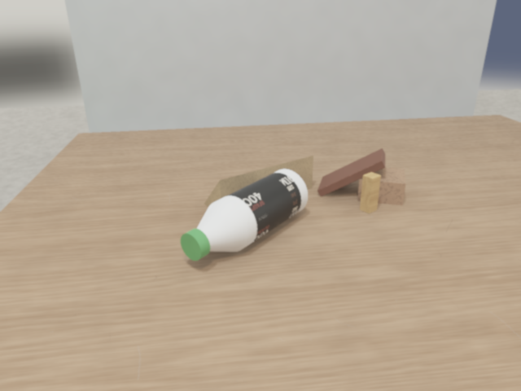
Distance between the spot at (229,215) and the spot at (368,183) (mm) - 200 millimeters
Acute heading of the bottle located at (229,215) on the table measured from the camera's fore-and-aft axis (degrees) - 38°
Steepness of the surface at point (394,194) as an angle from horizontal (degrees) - 90°
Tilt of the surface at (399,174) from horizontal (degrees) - 0°
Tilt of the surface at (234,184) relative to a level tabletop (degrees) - 90°
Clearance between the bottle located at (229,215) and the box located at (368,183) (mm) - 75 millimeters
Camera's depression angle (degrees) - 24°
